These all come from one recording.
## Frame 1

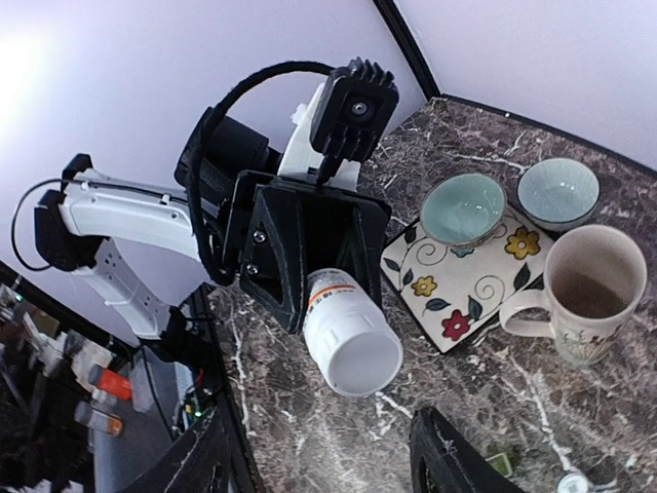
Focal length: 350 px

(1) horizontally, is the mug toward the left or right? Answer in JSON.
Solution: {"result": "right"}
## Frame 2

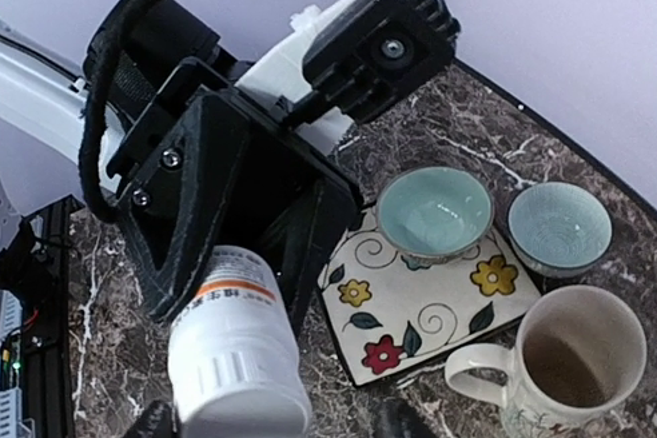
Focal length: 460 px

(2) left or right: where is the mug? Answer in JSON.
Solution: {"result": "right"}
